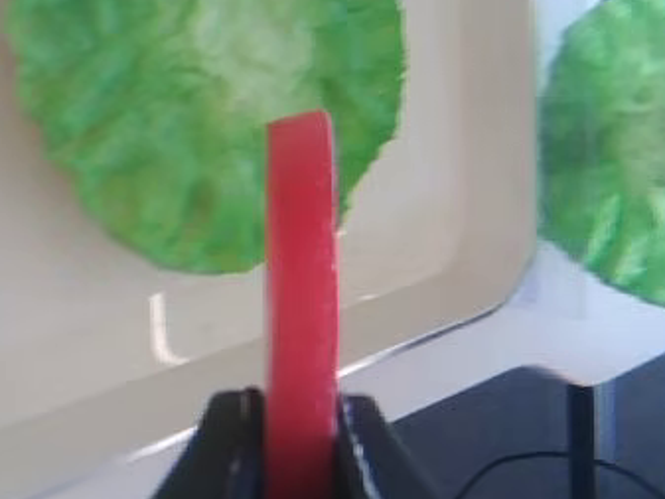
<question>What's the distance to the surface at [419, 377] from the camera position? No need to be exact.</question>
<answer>~14 in</answer>
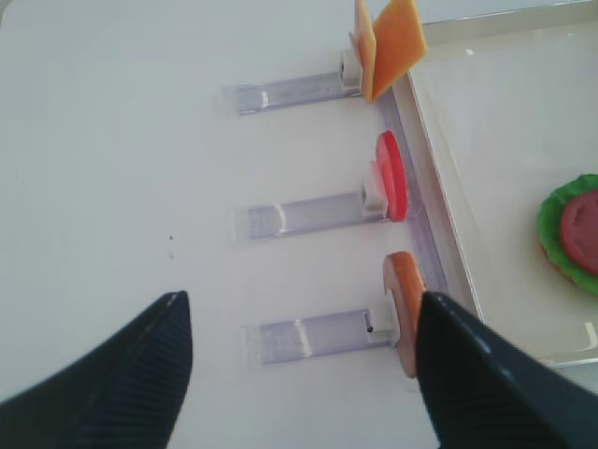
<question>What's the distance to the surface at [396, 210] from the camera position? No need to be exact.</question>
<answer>~15 in</answer>
